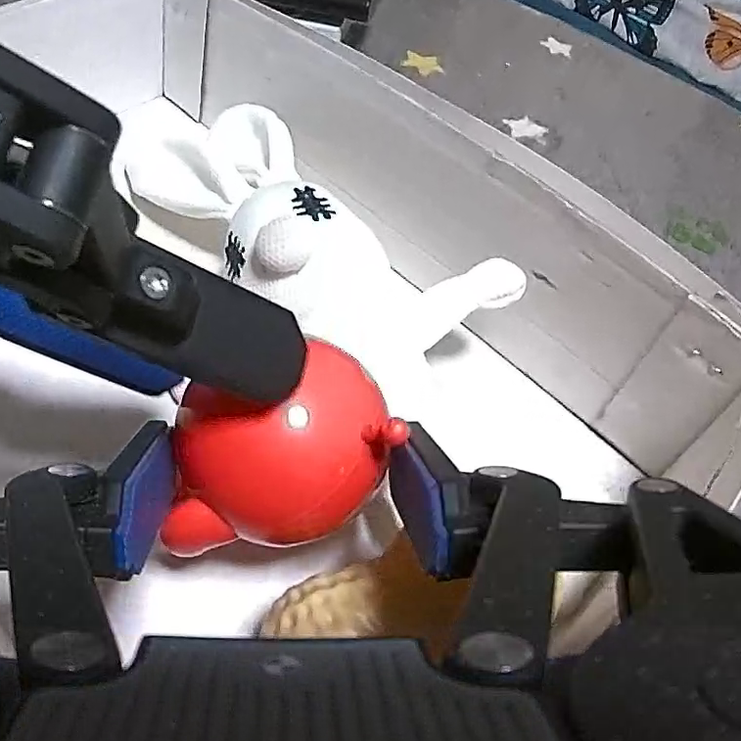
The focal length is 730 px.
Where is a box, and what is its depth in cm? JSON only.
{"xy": [625, 369], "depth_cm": 20.0}
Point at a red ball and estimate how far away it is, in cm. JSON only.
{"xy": [289, 471], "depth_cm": 12.8}
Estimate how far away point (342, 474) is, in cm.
13.0
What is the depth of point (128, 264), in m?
0.112
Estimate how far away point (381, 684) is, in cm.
5.3
